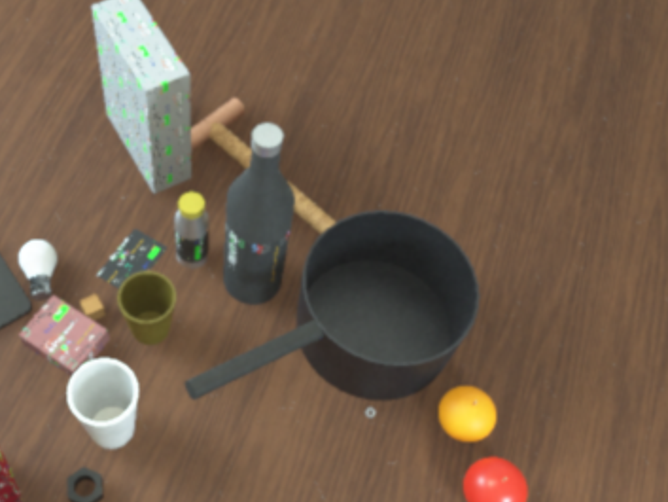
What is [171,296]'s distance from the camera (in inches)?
40.88

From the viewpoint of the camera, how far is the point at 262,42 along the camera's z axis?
1.351 metres

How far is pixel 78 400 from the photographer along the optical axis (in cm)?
95.0

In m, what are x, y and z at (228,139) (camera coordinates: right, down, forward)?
(-0.148, -0.155, 1.220)

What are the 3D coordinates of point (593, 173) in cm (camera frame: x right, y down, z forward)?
(35.1, -10.8, 129.7)

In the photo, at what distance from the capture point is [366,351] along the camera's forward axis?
1.109 metres

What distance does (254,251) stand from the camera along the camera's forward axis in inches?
39.69

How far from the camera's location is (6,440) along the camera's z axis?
3.254 ft

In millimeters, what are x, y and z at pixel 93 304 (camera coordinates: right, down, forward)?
(-298, 66, 1070)

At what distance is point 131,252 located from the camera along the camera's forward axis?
44.80 inches

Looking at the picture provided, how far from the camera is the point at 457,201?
1245mm

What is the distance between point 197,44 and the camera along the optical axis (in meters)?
1.334
